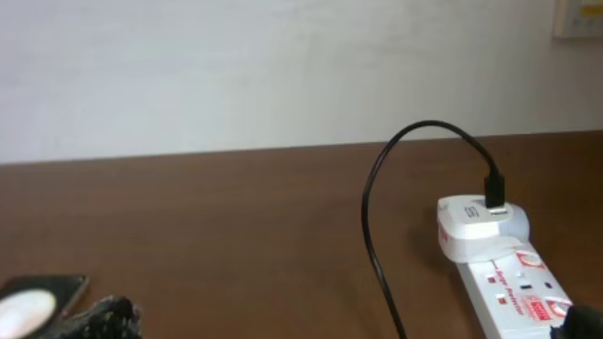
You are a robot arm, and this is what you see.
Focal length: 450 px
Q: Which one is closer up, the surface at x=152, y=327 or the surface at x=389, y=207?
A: The surface at x=152, y=327 sits closer.
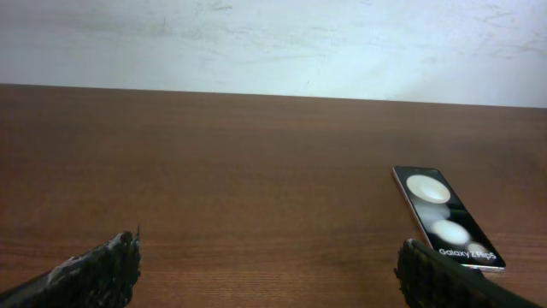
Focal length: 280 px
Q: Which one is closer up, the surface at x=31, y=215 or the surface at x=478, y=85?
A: The surface at x=31, y=215 sits closer.
